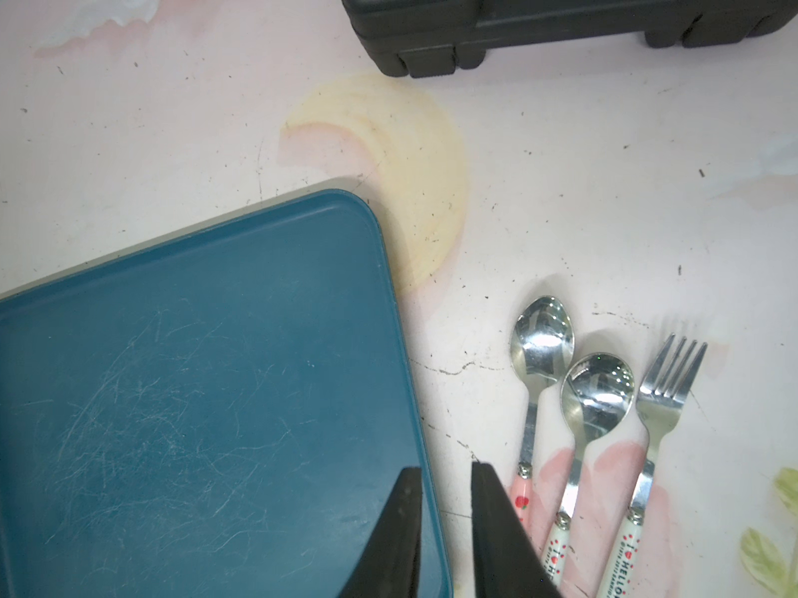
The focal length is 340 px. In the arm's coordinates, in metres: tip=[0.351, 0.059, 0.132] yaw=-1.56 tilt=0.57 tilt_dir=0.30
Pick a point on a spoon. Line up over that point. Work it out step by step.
Spoon: at (598, 389)
Where the gripper would land: (478, 396)
Offset right in the image ≈ 0.065 m
Offset up in the image ≈ 0.010 m
Image right, in the arm's axes = (cos(yaw), sin(yaw)) = (cos(-1.56), sin(-1.56)) = (0.011, -1.000)
Image up, in the arm's axes = (-sin(yaw), cos(yaw)) = (1.000, 0.011)
Move = offset right · image right + offset up · image up = 0.065 · (0.011, -1.000) + 0.010 · (1.000, 0.011) = (0.011, -0.065) m
New position = tip + move = (0.351, 0.059) + (0.011, -0.065) = (0.362, -0.006) m
Length of the move = √(0.011² + (-0.065)²) = 0.066 m
Lined up before moving (within 0.02 m)? 0.066 ≥ 0.02, so no
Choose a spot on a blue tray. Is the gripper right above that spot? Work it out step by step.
Blue tray: at (196, 437)
Where the gripper would land: (478, 396)
Offset right in the image ≈ -0.202 m
Offset up in the image ≈ -0.037 m
Image right, in the arm's axes = (cos(yaw), sin(yaw)) = (cos(-1.56), sin(-1.56)) = (0.011, -1.000)
Image up, in the arm's axes = (-sin(yaw), cos(yaw)) = (1.000, 0.011)
Move = offset right · image right + offset up · image up = -0.202 · (0.011, -1.000) + (-0.037) · (1.000, 0.011) = (-0.039, 0.202) m
New position = tip + move = (0.351, 0.059) + (-0.039, 0.202) = (0.312, 0.261) m
Length of the move = √((-0.039)² + 0.202²) = 0.206 m
Lined up (within 0.02 m)? 0.206 ≥ 0.02, so no
